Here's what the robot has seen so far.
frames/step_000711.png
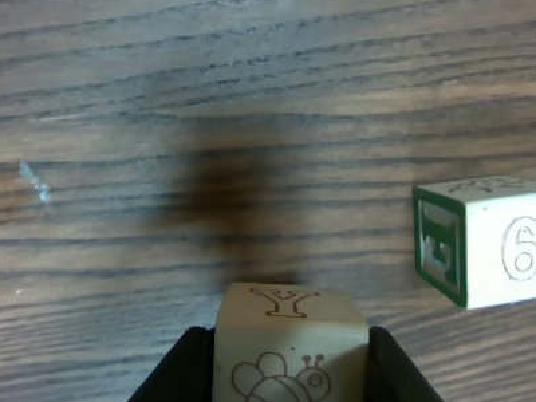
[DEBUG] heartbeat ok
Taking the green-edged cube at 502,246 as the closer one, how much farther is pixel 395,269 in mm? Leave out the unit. 30
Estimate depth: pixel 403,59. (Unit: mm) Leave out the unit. 130
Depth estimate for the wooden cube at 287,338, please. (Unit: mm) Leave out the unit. 82
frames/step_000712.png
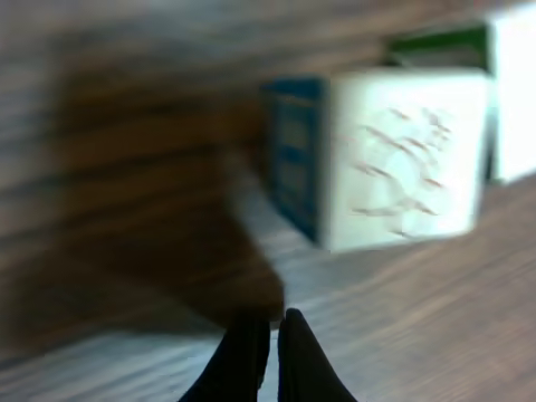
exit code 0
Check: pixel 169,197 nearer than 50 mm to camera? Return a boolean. false
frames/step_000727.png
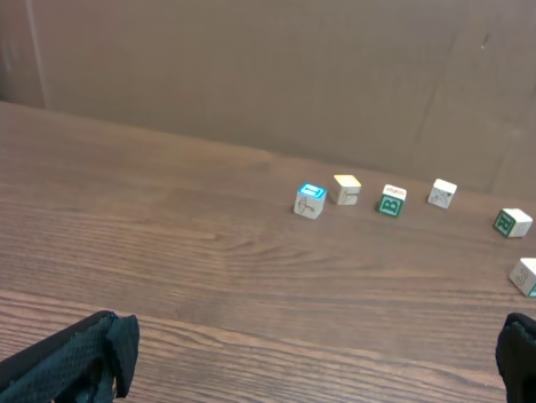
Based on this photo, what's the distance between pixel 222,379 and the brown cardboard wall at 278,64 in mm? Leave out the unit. 460
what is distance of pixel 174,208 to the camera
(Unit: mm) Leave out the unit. 445
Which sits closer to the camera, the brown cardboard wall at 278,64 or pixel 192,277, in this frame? pixel 192,277
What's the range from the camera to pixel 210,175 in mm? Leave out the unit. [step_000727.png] 528
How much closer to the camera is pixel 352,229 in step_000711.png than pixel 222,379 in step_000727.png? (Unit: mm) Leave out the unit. 128
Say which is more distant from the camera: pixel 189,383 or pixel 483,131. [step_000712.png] pixel 189,383
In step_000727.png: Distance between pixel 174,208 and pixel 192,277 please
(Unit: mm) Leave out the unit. 120
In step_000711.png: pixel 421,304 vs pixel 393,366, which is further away pixel 421,304
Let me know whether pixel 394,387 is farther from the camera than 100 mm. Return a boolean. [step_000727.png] true
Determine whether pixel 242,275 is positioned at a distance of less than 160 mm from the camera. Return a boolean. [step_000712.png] true
